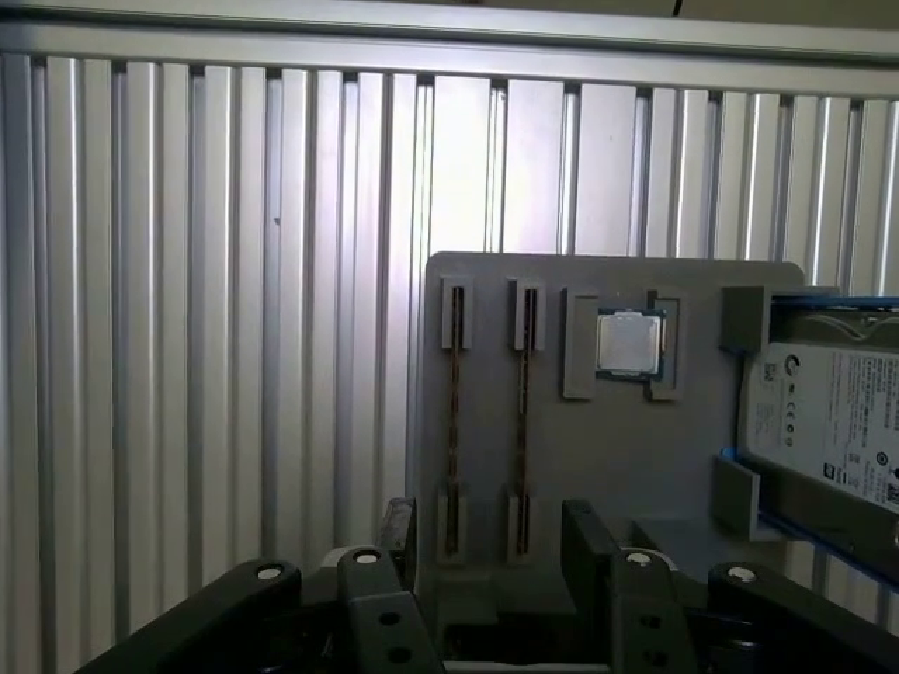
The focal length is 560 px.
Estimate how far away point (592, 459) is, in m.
0.301
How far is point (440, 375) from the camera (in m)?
0.294
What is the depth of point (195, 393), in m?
0.299
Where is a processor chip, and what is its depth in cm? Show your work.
Location: (628, 336)
Opposite edges: (628, 378), (631, 311)
Size in the image = sqrt((631 - 628)^2 + (378 - 311)^2) = 67 px
Real size: about 3.5 cm
Distance from the camera = focal length * real size / size in the image = 560 * 3.5 / 67 = 29.3 cm
